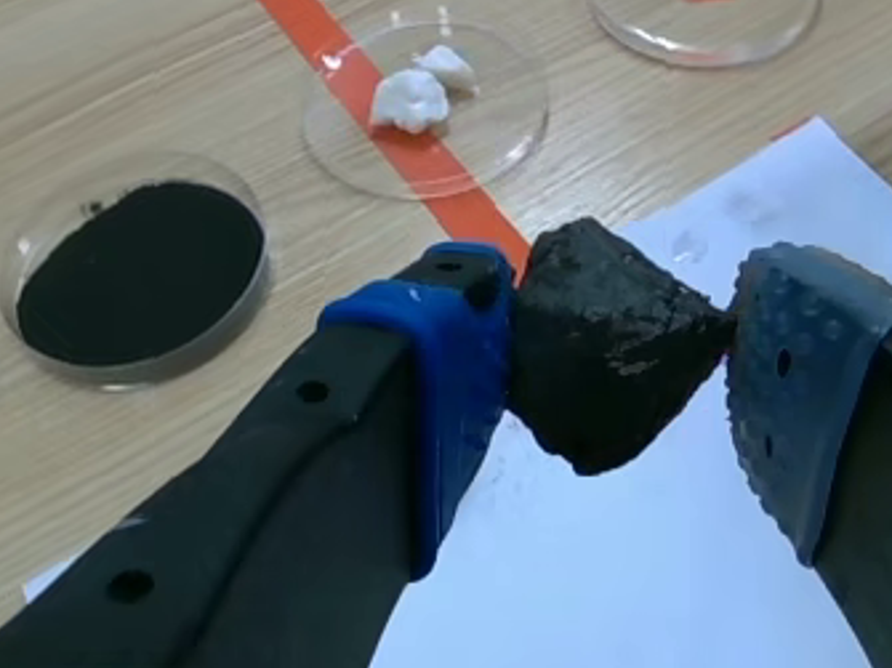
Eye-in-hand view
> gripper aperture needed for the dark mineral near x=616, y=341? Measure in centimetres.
About 2.6cm
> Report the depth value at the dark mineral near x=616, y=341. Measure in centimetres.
About 13.8cm
